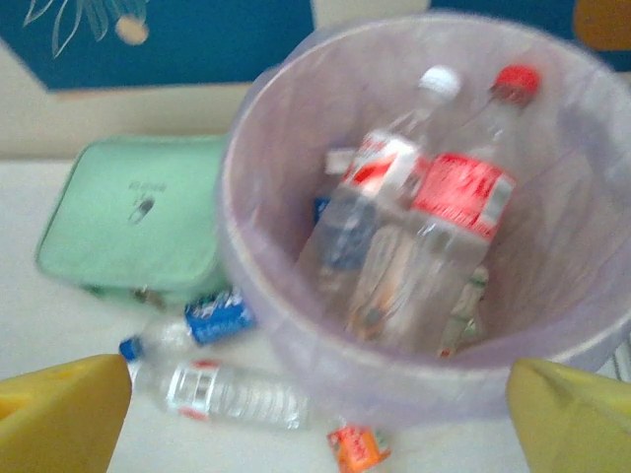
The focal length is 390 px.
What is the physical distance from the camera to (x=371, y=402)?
0.615 ft

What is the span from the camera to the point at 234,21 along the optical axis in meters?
0.447

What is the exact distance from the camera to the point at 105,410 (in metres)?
0.084

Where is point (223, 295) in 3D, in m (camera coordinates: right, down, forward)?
(-0.111, 0.072, 0.475)

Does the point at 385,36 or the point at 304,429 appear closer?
the point at 385,36

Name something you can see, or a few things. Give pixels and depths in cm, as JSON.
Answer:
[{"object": "white-cap bottle", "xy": [381, 168], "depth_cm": 30.0}, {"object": "red-cap bottle", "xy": [458, 197], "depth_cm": 26.8}]

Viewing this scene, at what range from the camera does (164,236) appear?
0.484 meters

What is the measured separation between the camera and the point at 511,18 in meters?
0.411

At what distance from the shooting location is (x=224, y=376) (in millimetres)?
424

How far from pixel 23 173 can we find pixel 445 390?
789 millimetres

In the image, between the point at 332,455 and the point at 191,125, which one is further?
the point at 191,125

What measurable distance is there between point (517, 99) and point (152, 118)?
518 millimetres

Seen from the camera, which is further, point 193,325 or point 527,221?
point 193,325

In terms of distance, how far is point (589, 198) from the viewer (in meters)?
0.308

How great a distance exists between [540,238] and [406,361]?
24.4 centimetres

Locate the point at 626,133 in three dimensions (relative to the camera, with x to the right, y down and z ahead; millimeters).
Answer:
(227, -75, 279)

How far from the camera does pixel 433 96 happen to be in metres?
0.346

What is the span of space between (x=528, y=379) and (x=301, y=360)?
131 mm
